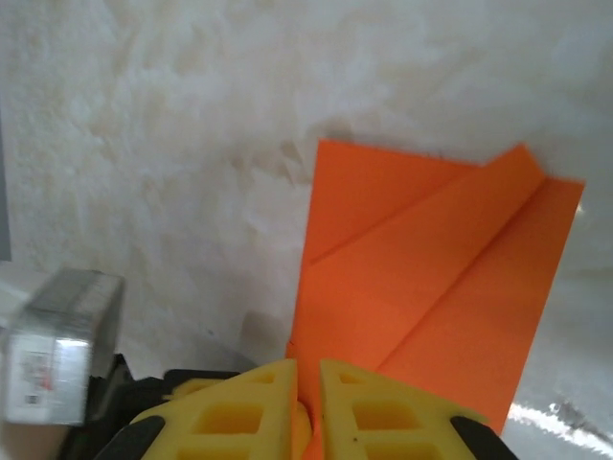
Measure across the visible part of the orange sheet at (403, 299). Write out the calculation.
True size ≈ 9.2 cm
Edge pixels: (300, 283), (538, 320)
Apparent size = √((538 - 300)² + (320 - 283)²) = 241 px
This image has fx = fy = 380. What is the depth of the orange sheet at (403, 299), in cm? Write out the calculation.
Depth = focal length × true size / apparent size = 380 × 9.2 / 241 = 14.5 cm
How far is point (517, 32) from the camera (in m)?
0.11
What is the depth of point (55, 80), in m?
0.35
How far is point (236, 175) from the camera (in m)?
0.20
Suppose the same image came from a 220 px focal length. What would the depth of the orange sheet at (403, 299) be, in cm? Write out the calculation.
Depth = focal length × true size / apparent size = 220 × 9.2 / 241 = 8.4 cm
